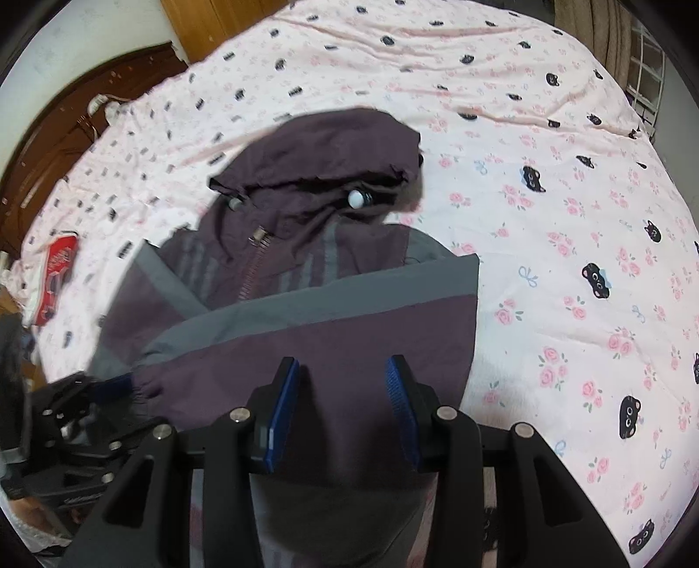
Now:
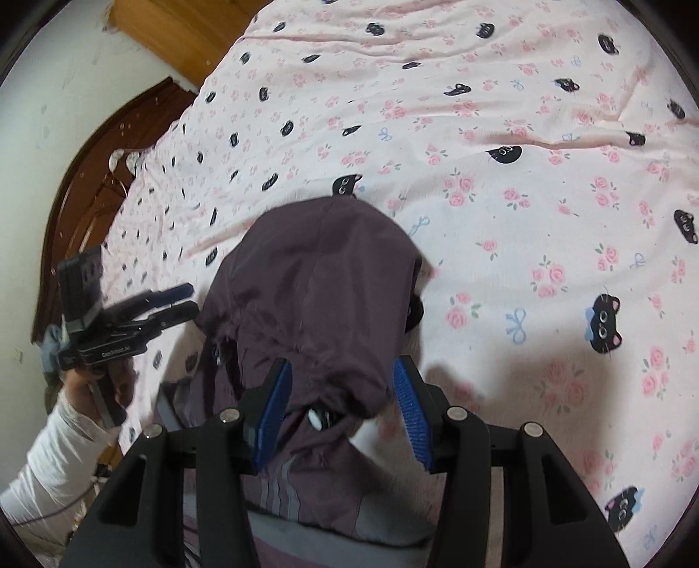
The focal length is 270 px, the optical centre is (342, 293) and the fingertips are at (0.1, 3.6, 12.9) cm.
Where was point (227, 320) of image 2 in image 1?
[248, 177]
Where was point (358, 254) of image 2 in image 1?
[385, 129]
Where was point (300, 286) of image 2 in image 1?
[336, 142]
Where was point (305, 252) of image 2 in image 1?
[339, 127]
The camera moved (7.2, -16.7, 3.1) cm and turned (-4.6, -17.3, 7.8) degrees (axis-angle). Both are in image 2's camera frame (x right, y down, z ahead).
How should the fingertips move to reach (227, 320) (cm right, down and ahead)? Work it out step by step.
Same point in image 1: (248, 177)
Lens distortion: too large to triangulate
Depth by eye ~ 24.5 cm
Right of the camera ~ -11.1 cm
Down from the camera ~ 2.5 cm
From the fingertips = (right, down, depth) - fingertips = (-11.1, 2.5, 24.5) - (0.1, 3.6, 12.9) = (-11.2, -1.1, 11.6) cm
Would closing now pinch that exact spot? no
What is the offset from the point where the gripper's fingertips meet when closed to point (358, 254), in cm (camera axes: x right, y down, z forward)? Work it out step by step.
Same point in image 1: (385, 129)
Lens distortion: too large to triangulate
Depth by eye ~ 16.6 cm
Right of the camera = (x - centre x) * depth / focal length = (358 - 342) * 16.6 / 270 = 1.0 cm
Down from the camera = (y - centre y) * depth / focal length = (254 - 293) * 16.6 / 270 = -2.4 cm
From the fingertips = (right, down, depth) - fingertips = (1.0, -2.4, 16.6) - (0.1, 3.6, 12.9) = (0.9, -6.0, 3.7) cm
Would closing now pinch that exact spot? no
